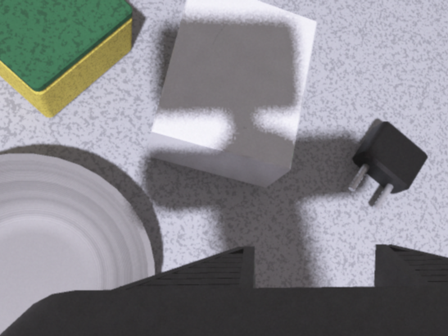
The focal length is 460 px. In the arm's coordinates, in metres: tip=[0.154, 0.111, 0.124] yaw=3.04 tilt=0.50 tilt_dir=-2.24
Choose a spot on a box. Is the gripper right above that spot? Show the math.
Box: at (234, 90)
Spot straight below the gripper: (225, 276)
Gap right in the image ≈ -0.004 m
Gap up in the image ≈ 0.089 m
Image right, in the arm's axes = (cos(yaw), sin(yaw)) = (cos(3.04), sin(3.04)) = (-0.995, 0.101)
Image up, in the arm's axes = (-sin(yaw), cos(yaw)) = (-0.101, -0.995)
Move = gap right × image right + gap up × image up = -0.004 × (-0.995, 0.101) + 0.089 × (-0.101, -0.995) = (-0.005, -0.089) m
New position = tip + move = (0.154, 0.111) + (-0.005, -0.089) = (0.149, 0.022) m
Distance to move = √((-0.005)² + (-0.089)²) = 0.089 m
Lined up (within 0.02 m)? 0.089 ≥ 0.02, so no
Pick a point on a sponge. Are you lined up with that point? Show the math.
Sponge: at (57, 46)
Spot straight below the gripper: (225, 276)
Gap right in the image ≈ -0.086 m
Gap up in the image ≈ 0.102 m
Image right, in the arm's axes = (cos(yaw), sin(yaw)) = (cos(3.04), sin(3.04)) = (-0.995, 0.101)
Image up, in the arm's axes = (-sin(yaw), cos(yaw)) = (-0.101, -0.995)
Move = gap right × image right + gap up × image up = -0.086 × (-0.995, 0.101) + 0.102 × (-0.101, -0.995) = (0.075, -0.110) m
New position = tip + move = (0.154, 0.111) + (0.075, -0.110) = (0.229, 0.001) m
Distance to move = √(0.075² + (-0.110)²) = 0.133 m
Lined up (within 0.02 m)? 0.133 ≥ 0.02, so no
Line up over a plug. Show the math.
Plug: at (388, 160)
Spot straight below the gripper: (225, 276)
Gap right in the image ≈ 0.094 m
Gap up in the image ≈ 0.066 m
Image right, in the arm's axes = (cos(yaw), sin(yaw)) = (cos(3.04), sin(3.04)) = (-0.995, 0.101)
Image up, in the arm's axes = (-sin(yaw), cos(yaw)) = (-0.101, -0.995)
Move = gap right × image right + gap up × image up = 0.094 × (-0.995, 0.101) + 0.066 × (-0.101, -0.995) = (-0.100, -0.056) m
New position = tip + move = (0.154, 0.111) + (-0.100, -0.056) = (0.054, 0.055) m
Distance to move = √((-0.100)² + (-0.056)²) = 0.115 m
Lined up to begin with (within 0.02 m)? 0.115 ≥ 0.02, so no
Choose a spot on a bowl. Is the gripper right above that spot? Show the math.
Bowl: at (59, 234)
Spot straight below the gripper: (225, 276)
Gap right in the image ≈ -0.085 m
Gap up in the image ≈ 0.021 m
Image right, in the arm's axes = (cos(yaw), sin(yaw)) = (cos(3.04), sin(3.04)) = (-0.995, 0.101)
Image up, in the arm's axes = (-sin(yaw), cos(yaw)) = (-0.101, -0.995)
Move = gap right × image right + gap up × image up = -0.085 × (-0.995, 0.101) + 0.021 × (-0.101, -0.995) = (0.082, -0.029) m
New position = tip + move = (0.154, 0.111) + (0.082, -0.029) = (0.236, 0.082) m
Distance to move = √(0.082² + (-0.029)²) = 0.087 m
Lined up (within 0.02 m)? 0.087 ≥ 0.02, so no
